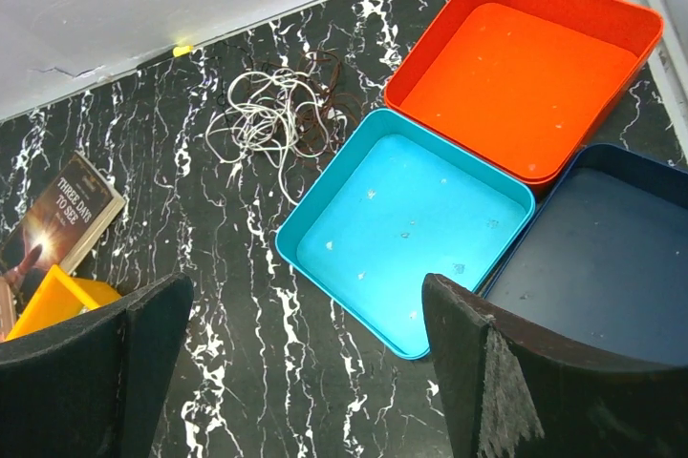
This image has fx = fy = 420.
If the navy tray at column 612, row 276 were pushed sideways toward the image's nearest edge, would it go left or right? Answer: right
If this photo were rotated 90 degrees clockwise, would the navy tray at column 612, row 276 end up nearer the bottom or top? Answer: bottom
